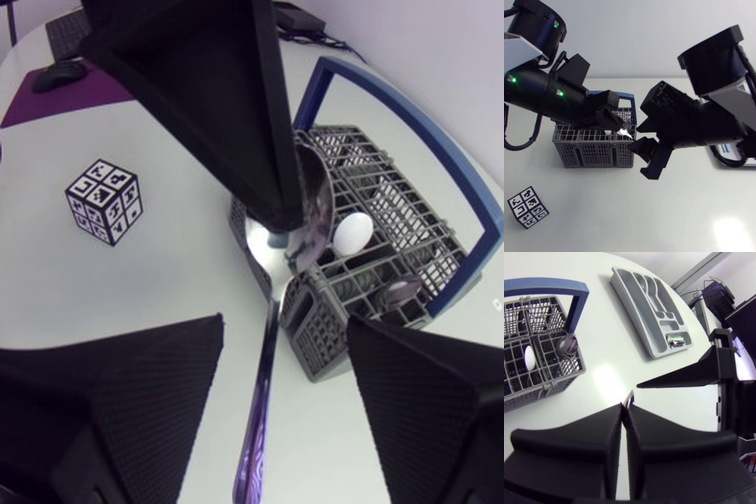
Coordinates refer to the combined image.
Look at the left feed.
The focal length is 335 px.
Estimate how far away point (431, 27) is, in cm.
62.9
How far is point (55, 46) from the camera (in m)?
0.604
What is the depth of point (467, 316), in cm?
38.0
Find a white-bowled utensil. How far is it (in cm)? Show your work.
Pixel: (350, 229)
Opposite edges: (335, 253), (368, 215)
Apparent size = sqrt((368 - 335)^2 + (253 - 215)^2) = 50 px
Actual size ≈ 3.6 cm
Depth = focal length * actual size / apparent size = 335 * 3.6 / 50 = 24.1 cm
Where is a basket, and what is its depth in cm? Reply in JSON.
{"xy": [384, 240], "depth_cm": 25.9}
